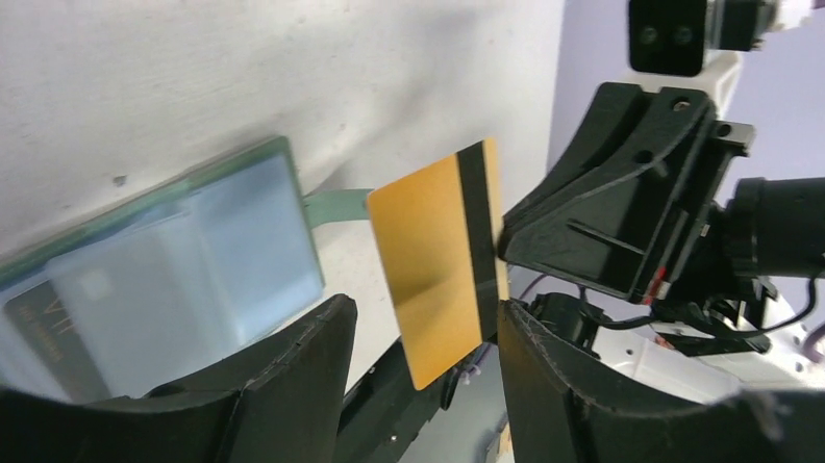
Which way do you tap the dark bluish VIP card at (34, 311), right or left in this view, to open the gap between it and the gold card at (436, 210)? Left.
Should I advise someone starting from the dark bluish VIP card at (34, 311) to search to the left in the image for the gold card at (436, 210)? No.
